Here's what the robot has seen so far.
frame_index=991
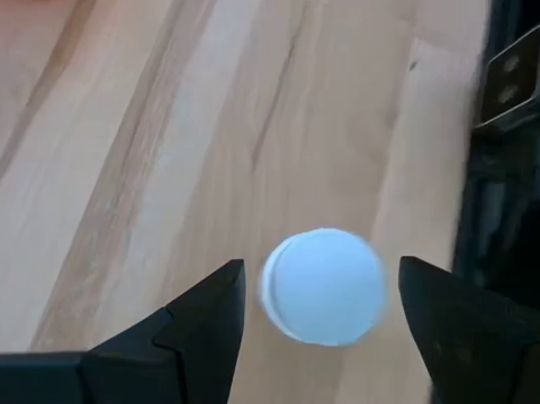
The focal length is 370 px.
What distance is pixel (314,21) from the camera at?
Roughly 8.2 inches.
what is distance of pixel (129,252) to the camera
Somewhere near 6.9 inches.
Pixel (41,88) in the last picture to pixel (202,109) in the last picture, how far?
3.2 inches or so.
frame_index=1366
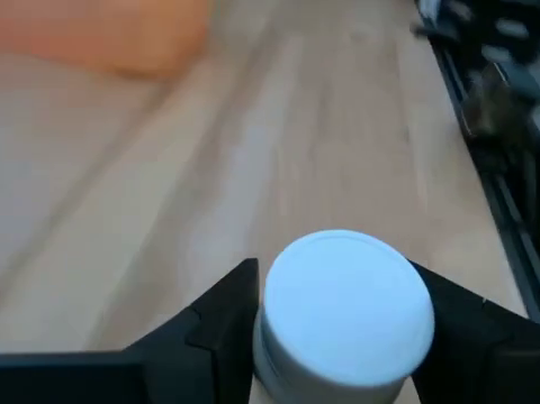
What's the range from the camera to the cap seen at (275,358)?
Close to 2.7 inches.
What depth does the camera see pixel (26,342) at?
The camera is 5.3 inches from pixel (26,342).
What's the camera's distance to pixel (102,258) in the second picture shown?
Estimated at 6.4 inches.
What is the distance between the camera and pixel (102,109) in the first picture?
Roughly 7.4 inches from the viewpoint.
